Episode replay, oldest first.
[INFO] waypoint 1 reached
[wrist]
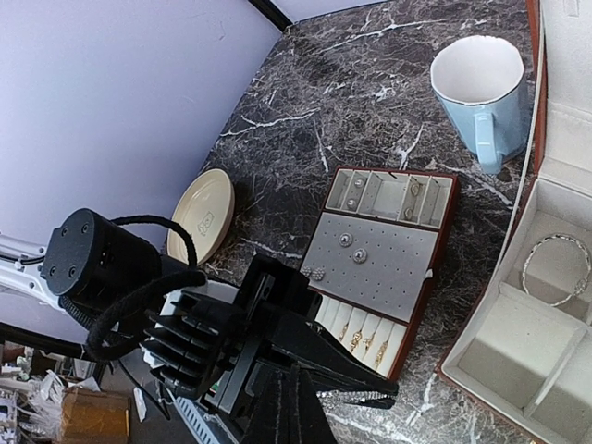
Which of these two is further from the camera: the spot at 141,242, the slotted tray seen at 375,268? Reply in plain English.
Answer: The slotted tray seen at 375,268, by depth.
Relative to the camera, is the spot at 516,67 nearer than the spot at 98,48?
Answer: Yes
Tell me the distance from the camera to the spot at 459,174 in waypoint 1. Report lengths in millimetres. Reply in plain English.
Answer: 300 mm or so.
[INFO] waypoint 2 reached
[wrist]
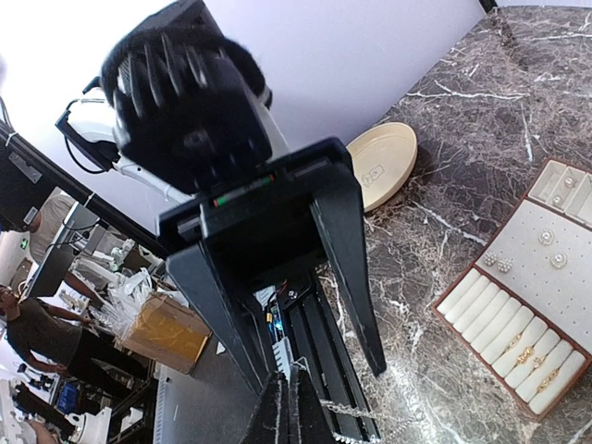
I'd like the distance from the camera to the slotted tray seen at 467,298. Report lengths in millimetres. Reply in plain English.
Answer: 259 mm from the camera.
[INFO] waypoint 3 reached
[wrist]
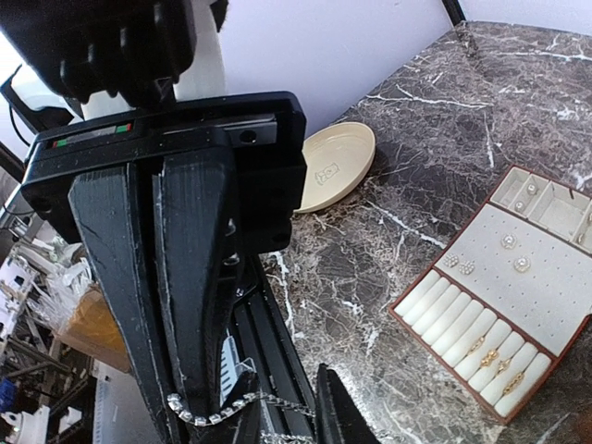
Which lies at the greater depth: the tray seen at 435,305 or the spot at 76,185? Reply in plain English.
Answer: Looks like the tray seen at 435,305.
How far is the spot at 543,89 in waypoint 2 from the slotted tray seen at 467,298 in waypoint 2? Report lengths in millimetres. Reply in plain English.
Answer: approx 331 mm
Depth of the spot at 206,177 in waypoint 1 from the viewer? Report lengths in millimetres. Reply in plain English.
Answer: Depth: 609 mm.
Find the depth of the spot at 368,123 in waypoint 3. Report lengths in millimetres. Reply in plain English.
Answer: Roughly 547 mm from the viewpoint.
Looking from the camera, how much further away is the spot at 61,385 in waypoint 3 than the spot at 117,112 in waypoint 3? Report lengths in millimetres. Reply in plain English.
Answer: The spot at 61,385 in waypoint 3 sits 2225 mm further back.
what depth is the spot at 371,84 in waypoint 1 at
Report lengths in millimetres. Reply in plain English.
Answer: Roughly 435 mm.
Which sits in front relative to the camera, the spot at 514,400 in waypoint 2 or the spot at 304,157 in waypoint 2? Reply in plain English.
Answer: The closer one is the spot at 304,157 in waypoint 2.
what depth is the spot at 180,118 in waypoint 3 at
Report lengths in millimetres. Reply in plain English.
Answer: Somewhere near 97 mm.
